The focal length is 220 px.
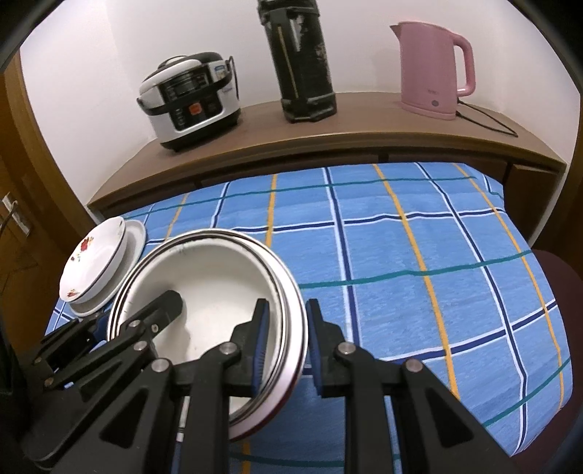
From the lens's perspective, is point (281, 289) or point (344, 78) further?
point (344, 78)

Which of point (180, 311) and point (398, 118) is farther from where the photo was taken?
point (398, 118)

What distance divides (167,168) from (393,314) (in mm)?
433

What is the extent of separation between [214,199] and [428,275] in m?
0.306

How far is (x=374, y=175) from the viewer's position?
0.975 feet

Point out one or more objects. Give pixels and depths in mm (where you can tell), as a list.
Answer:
- floral plate (95, 263): 286 mm
- dark red seat (557, 269)

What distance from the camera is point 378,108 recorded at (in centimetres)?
39.7

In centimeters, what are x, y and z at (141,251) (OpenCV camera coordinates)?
(-21.3, 0.3, 28.7)

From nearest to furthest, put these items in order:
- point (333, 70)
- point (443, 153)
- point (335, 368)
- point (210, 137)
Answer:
point (335, 368), point (443, 153), point (210, 137), point (333, 70)

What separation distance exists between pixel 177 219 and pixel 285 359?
11.87 inches

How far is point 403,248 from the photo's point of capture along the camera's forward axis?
20.8 centimetres

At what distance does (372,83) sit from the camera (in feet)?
1.710

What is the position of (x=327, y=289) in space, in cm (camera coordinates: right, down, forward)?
(3.9, 3.6, 19.9)

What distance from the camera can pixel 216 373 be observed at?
6.2cm

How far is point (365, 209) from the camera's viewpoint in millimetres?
253

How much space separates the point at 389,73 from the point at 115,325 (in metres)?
0.831

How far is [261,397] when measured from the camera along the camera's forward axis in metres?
0.074

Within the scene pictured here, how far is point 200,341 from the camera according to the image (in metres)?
0.135
